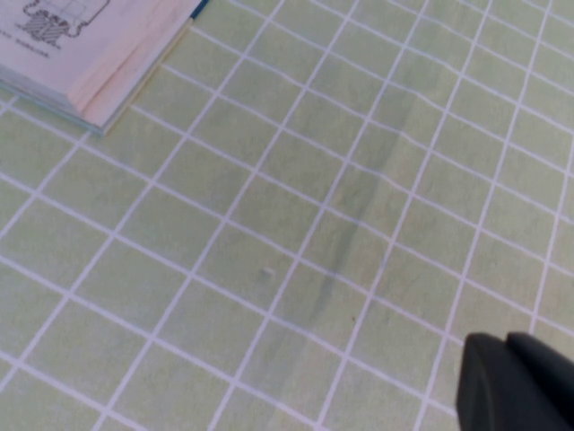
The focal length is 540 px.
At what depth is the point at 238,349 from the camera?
286 mm

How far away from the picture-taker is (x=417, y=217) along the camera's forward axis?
34.7 cm

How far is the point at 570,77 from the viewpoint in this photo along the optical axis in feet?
1.44

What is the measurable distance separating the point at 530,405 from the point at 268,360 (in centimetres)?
21.0

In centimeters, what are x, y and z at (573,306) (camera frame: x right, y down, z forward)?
(18.0, 4.9, 34.2)

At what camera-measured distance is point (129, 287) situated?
28.9 cm

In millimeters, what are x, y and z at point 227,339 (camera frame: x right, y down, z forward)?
(-31, 59, 287)

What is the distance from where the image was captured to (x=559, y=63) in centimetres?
44.2

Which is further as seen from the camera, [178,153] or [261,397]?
[178,153]

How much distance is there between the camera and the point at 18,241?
11.31 inches

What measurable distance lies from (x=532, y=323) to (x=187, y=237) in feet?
0.69

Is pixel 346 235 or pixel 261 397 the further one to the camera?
pixel 346 235

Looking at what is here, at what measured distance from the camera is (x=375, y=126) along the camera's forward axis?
14.68 inches

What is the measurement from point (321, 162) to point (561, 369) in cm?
26.3

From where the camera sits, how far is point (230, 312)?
11.59 inches

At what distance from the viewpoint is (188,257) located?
0.30 metres

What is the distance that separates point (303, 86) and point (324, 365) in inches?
7.49

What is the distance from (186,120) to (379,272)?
0.15 metres

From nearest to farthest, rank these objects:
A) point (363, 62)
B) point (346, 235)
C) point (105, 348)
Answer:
point (105, 348), point (346, 235), point (363, 62)

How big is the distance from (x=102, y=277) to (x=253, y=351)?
8.8cm

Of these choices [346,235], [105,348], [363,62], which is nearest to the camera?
[105,348]

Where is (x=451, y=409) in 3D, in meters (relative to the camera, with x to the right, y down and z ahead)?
(0.090, 0.098, 0.297)
